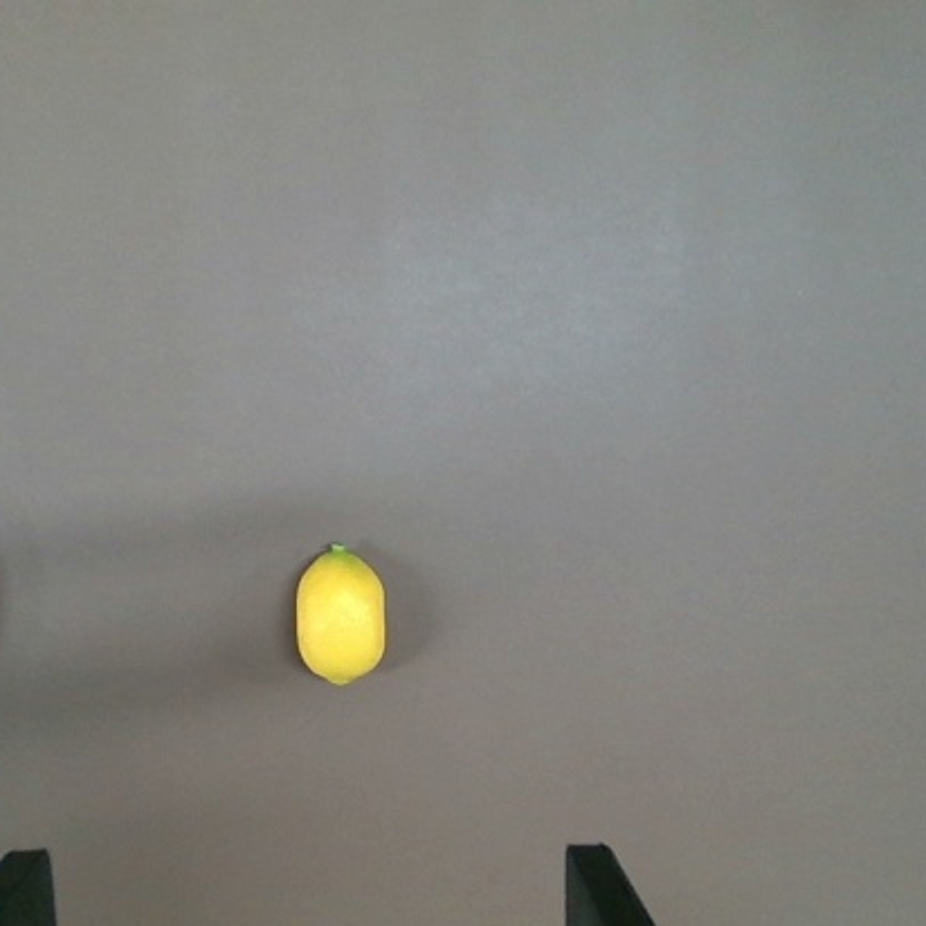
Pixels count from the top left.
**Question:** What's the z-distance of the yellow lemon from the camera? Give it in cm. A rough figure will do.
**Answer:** approx. 56 cm

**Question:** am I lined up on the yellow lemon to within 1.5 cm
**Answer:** no

